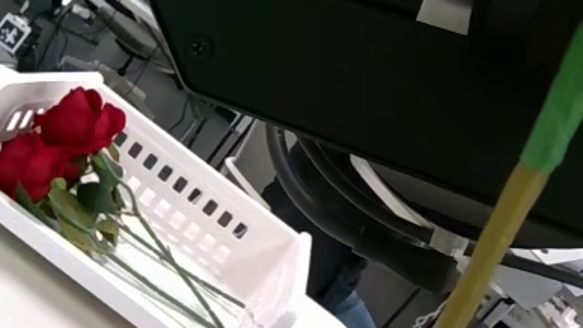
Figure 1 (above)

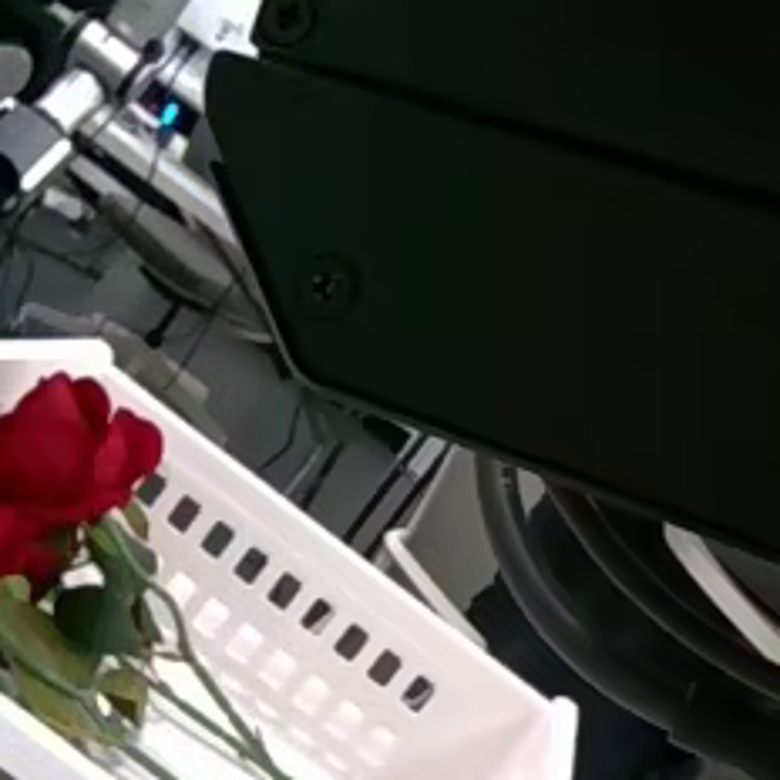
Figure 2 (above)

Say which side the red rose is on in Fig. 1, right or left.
left
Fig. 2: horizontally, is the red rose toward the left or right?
left
